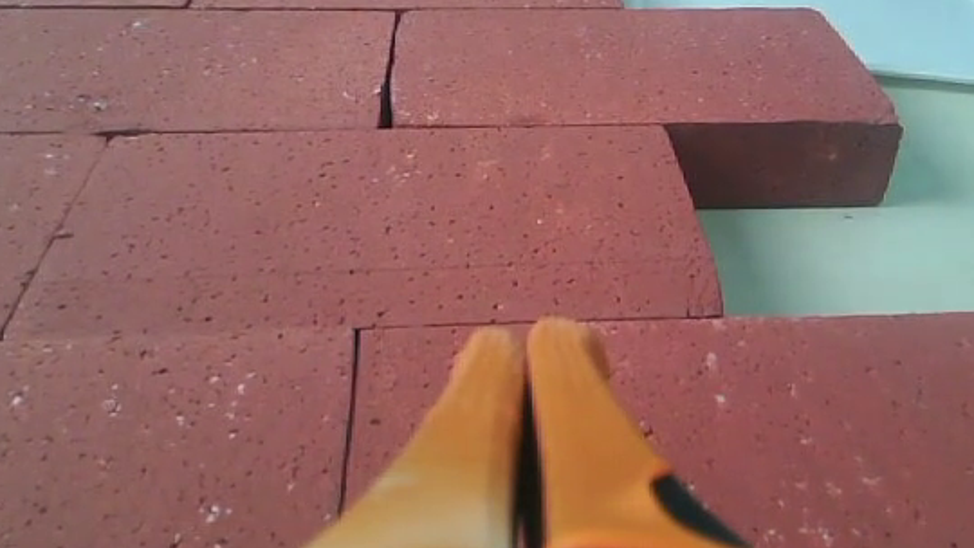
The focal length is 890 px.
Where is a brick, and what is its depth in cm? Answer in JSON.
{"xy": [776, 118], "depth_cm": 40.7}
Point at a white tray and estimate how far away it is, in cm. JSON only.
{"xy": [928, 18], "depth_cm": 60.7}
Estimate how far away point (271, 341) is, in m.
0.285
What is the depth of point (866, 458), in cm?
25.7
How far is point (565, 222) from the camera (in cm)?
33.9
